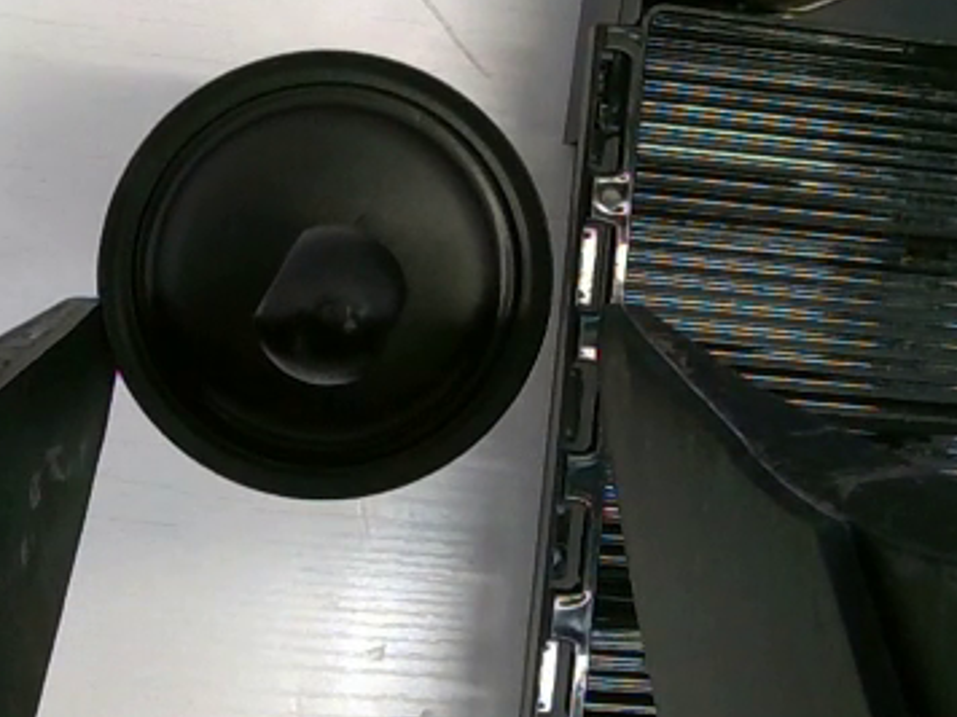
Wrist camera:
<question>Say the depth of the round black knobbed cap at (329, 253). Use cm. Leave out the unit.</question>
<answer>13.4</answer>
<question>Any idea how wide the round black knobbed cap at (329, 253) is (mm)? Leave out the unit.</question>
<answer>60</answer>
